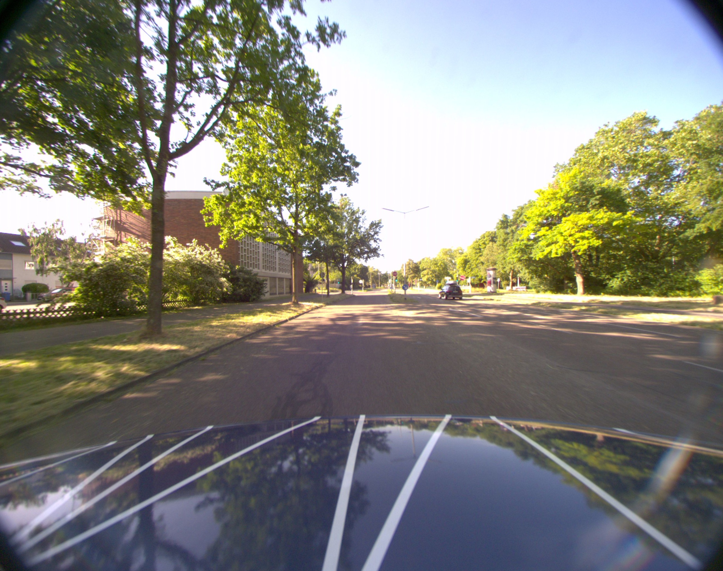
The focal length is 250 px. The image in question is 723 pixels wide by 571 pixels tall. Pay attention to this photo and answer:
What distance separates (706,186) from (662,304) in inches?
343

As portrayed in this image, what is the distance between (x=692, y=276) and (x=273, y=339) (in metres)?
32.1

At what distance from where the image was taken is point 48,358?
5640mm

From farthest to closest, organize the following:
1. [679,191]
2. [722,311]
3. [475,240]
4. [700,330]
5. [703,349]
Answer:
[475,240]
[679,191]
[722,311]
[700,330]
[703,349]

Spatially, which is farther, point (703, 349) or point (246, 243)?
point (246, 243)

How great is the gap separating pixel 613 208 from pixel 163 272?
34.8 metres

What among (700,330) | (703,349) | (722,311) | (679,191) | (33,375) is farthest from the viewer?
(679,191)

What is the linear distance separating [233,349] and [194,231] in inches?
837

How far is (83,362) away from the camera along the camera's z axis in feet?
17.7

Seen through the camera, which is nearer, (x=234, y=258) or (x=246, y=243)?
(x=234, y=258)

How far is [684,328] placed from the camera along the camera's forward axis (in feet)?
32.5

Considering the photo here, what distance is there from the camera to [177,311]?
15.6 metres

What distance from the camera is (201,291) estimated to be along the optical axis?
17.5 m

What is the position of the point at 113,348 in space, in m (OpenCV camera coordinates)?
(-6.38, 1.55, 6.48)

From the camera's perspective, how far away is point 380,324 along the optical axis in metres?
10.7

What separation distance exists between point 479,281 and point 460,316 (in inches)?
2713

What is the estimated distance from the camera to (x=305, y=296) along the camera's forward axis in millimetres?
36642

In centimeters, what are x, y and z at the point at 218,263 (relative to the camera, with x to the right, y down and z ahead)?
(-1080, -188, 1893)

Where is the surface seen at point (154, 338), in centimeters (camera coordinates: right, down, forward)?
(-583, 141, 709)

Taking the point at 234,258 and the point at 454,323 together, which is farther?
the point at 234,258

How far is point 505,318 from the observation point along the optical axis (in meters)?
12.7

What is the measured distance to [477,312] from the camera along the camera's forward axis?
50.6ft

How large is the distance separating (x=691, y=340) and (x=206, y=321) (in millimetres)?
17562
